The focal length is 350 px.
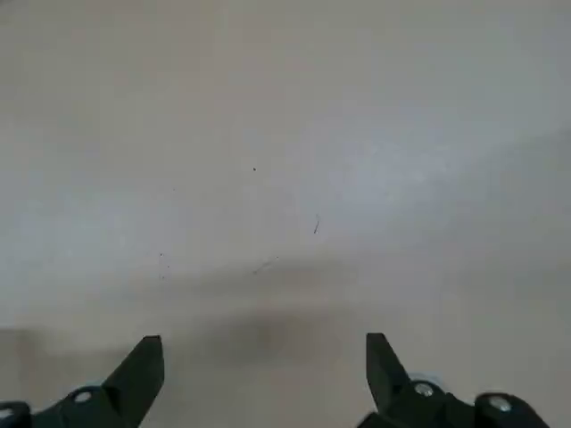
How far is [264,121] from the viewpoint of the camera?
0.402m

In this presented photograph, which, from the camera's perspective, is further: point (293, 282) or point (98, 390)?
point (293, 282)

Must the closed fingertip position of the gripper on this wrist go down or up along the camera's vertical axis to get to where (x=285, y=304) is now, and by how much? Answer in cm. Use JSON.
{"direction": "down", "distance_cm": 4.8}

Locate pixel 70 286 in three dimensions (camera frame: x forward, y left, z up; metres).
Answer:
(0.437, 0.275, -0.091)

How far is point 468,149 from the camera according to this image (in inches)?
14.61

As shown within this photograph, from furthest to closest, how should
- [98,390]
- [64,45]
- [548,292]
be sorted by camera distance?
[64,45] > [548,292] > [98,390]

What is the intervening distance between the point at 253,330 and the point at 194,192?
0.178 m

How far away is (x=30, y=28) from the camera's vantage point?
44.6cm

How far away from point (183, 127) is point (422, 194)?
0.946 feet

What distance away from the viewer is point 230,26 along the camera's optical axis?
40.9cm

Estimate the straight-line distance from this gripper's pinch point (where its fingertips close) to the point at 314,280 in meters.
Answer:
0.242

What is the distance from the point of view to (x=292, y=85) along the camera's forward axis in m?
0.398

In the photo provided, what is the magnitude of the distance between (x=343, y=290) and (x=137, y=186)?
27.7 cm

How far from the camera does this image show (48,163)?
44.1 cm

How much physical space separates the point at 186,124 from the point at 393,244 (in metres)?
0.281

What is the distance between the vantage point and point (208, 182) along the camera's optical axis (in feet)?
1.350

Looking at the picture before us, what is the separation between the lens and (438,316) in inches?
14.75

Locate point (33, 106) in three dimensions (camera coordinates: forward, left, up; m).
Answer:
(0.444, 0.328, 0.142)

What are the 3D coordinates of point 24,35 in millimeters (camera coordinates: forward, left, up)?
(447, 341, 235)

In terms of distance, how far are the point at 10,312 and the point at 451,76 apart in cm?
61.3

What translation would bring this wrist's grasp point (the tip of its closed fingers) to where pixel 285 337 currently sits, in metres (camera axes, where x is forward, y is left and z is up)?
(0.242, -0.007, -0.086)

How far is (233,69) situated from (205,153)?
0.343 ft

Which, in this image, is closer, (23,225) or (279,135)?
(279,135)

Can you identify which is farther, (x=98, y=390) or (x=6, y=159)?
(x=6, y=159)

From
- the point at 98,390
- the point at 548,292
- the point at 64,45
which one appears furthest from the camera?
the point at 64,45

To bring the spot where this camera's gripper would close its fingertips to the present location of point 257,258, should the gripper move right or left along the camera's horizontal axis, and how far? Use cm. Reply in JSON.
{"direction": "left", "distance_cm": 2.6}

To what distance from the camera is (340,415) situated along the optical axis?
38.9 centimetres
